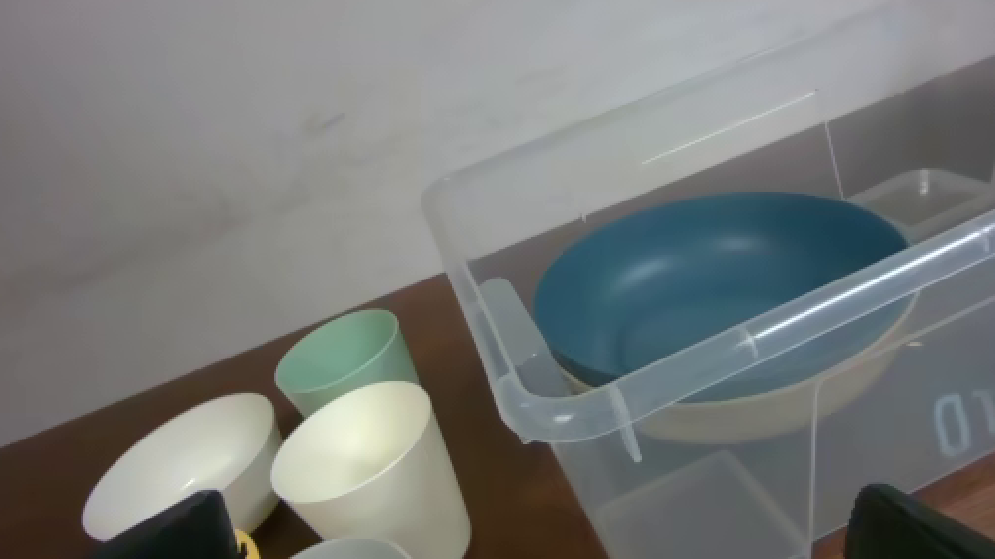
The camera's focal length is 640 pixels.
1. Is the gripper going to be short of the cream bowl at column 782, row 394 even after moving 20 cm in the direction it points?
no
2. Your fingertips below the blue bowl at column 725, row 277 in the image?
Yes.
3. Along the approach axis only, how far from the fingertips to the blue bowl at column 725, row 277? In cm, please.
Around 31.4 cm forward.
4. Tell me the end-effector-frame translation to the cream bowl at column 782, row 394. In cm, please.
Move 7.8 cm right, 5.0 cm down and 10.5 cm forward.
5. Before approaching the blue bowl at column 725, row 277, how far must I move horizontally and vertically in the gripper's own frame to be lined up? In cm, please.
To center the blue bowl at column 725, row 277 on the tool axis, the gripper moves 11.6 cm right and 10.2 cm down.
